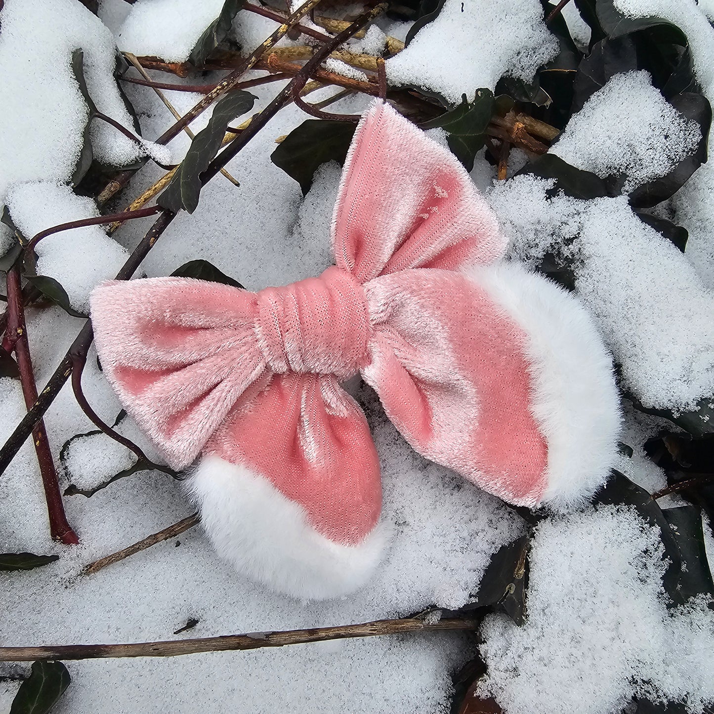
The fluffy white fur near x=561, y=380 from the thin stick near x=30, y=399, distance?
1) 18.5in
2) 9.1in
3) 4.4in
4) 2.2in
3)
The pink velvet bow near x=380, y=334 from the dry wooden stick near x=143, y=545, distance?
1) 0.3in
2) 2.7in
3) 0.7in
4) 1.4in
2)
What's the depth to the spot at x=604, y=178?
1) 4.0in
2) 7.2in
2)
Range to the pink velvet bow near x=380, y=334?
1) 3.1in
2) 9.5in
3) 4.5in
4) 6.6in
4)
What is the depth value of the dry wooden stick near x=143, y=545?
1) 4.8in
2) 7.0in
2)
